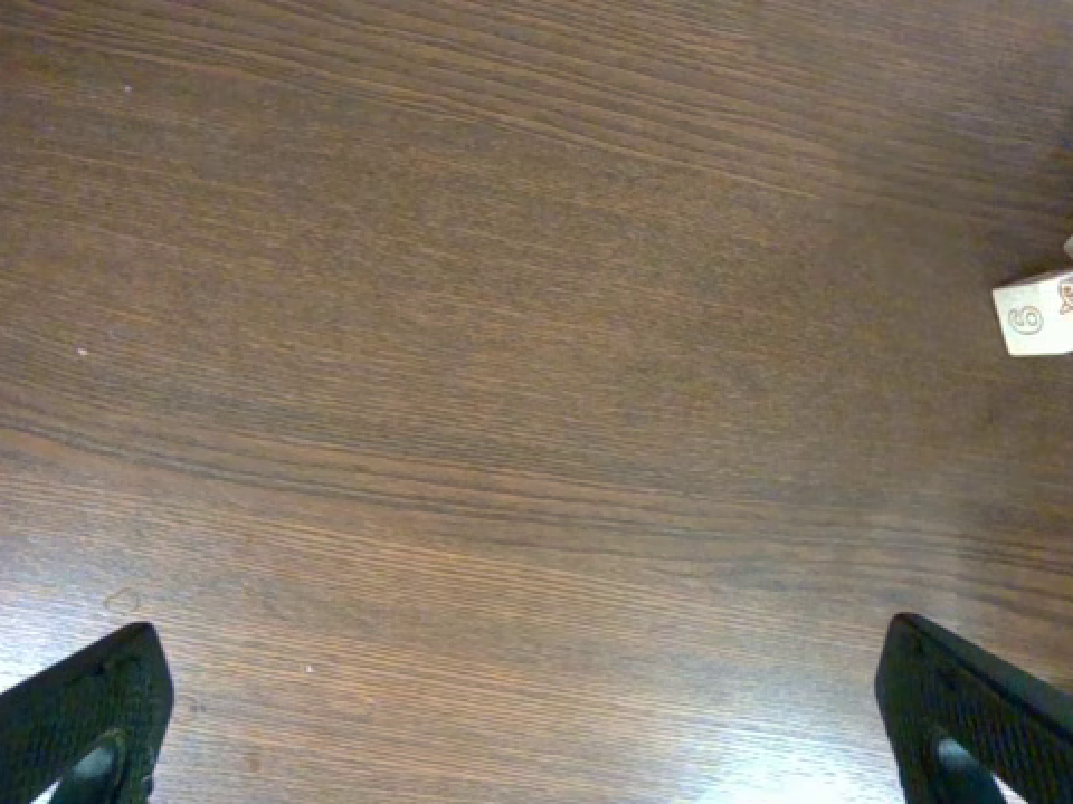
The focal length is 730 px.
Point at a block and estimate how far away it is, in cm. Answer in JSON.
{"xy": [1060, 309], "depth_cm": 28.8}
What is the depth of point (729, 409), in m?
0.31
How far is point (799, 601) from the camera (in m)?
0.32
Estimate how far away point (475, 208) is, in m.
0.30
